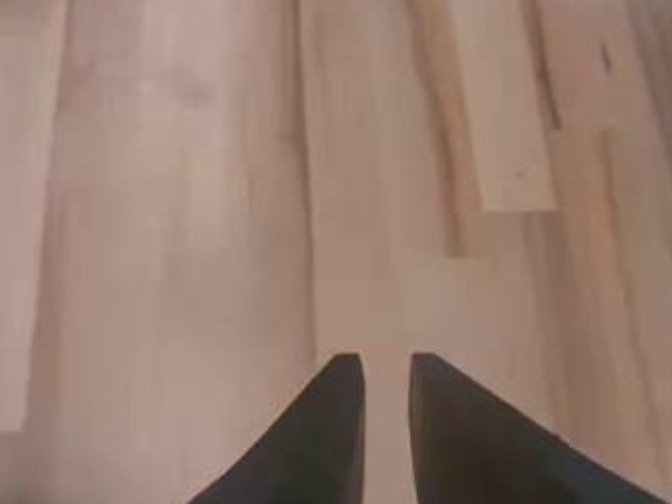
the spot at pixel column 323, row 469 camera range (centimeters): 6.7
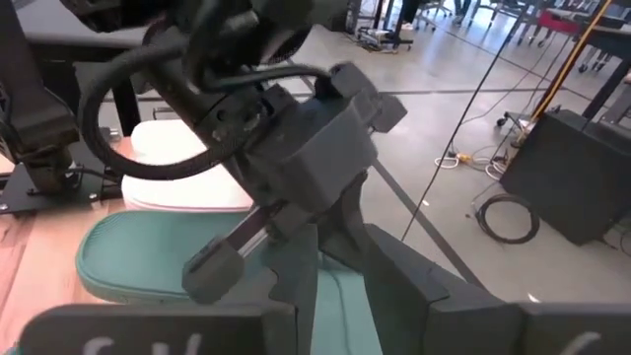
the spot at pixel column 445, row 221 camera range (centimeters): 183.7
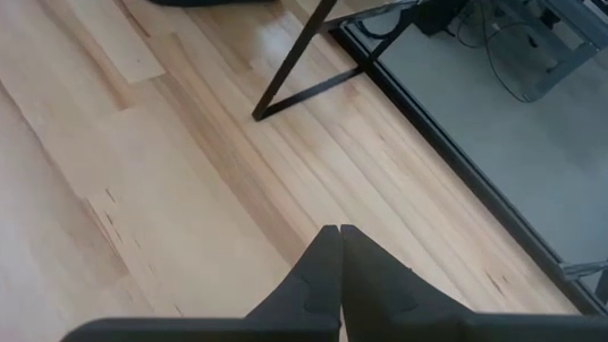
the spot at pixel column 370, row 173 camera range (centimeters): 43.0
